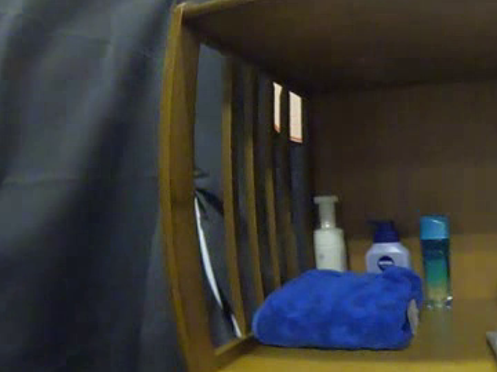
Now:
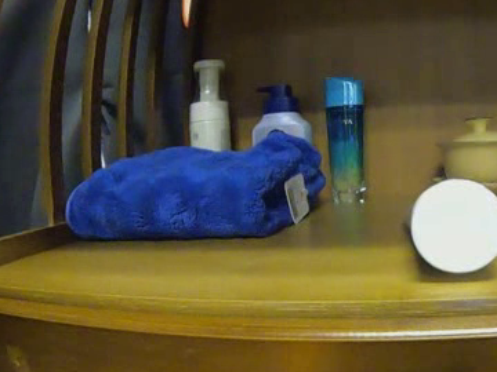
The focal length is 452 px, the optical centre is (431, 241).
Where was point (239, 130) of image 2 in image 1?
[352, 250]
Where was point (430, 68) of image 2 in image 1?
[495, 199]
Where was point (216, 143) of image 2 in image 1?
[337, 263]
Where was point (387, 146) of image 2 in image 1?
[465, 265]
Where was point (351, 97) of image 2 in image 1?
[440, 232]
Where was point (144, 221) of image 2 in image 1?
[320, 340]
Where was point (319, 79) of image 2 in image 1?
[413, 210]
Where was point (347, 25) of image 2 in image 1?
[430, 163]
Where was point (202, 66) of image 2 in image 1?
[321, 201]
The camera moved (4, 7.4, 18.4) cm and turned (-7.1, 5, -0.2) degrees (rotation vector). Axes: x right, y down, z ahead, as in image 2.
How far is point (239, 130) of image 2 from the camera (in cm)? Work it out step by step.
In image 1: (352, 250)
Lens distortion: too large to triangulate
Estimated depth ≈ 49.4 cm
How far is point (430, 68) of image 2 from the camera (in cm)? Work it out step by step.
In image 1: (495, 199)
Lens distortion: too large to triangulate
Estimated depth ≈ 48.8 cm
